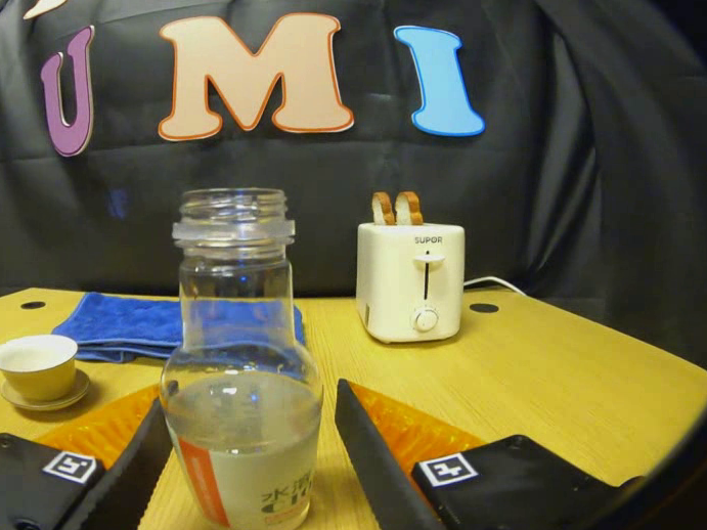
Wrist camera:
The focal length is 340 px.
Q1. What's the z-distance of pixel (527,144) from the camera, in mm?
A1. about 605 mm

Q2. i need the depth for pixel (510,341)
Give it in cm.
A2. about 40.9 cm

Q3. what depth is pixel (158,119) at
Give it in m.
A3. about 0.468 m

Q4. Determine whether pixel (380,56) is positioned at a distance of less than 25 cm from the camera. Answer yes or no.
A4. no

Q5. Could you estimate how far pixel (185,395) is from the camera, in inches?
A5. about 3.4 in

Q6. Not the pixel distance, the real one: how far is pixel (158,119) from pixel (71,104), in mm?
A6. about 228 mm

